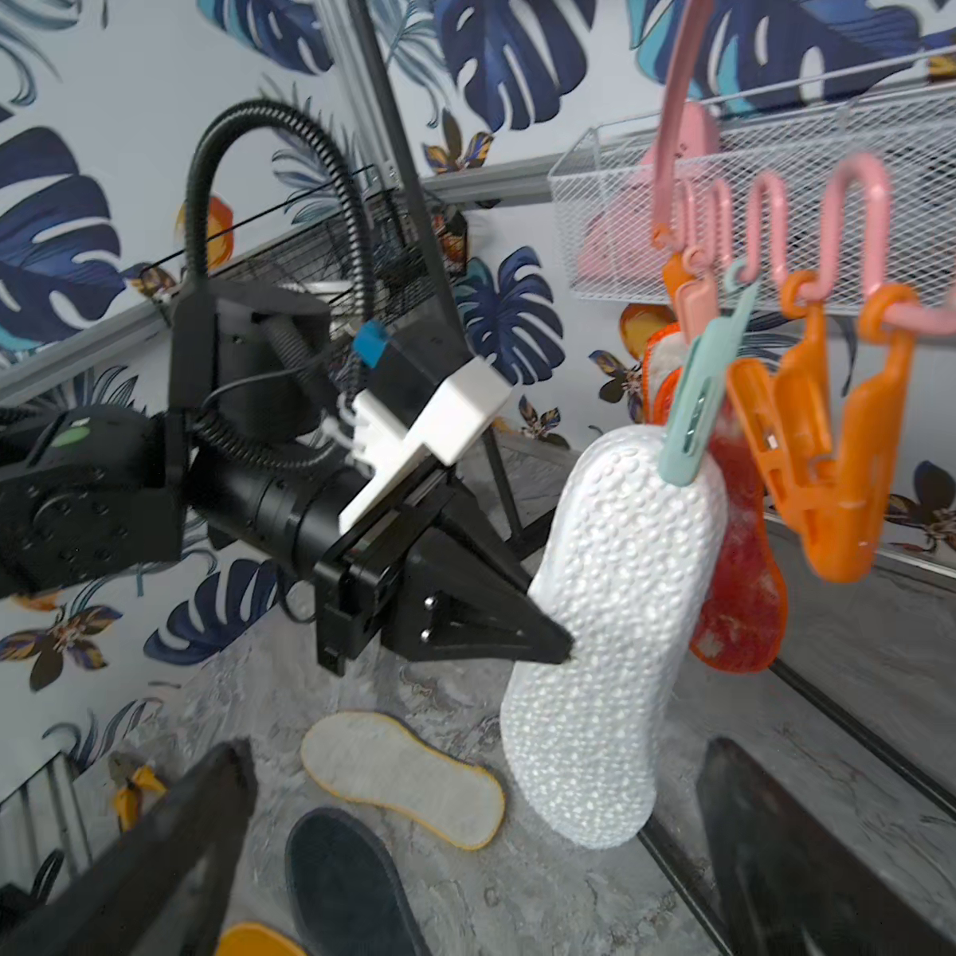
To get the mint clip more centred, should the arm rotate the camera a bit left?
Answer: no
If y grows downward from the top of the photo, does the pale insole have a smaller y than the mint clip?
Answer: no
On which side of the mint clip, left or right as the camera sees it, should a brace go so it doesn't tip when the gripper pushes it sideways?
Answer: right
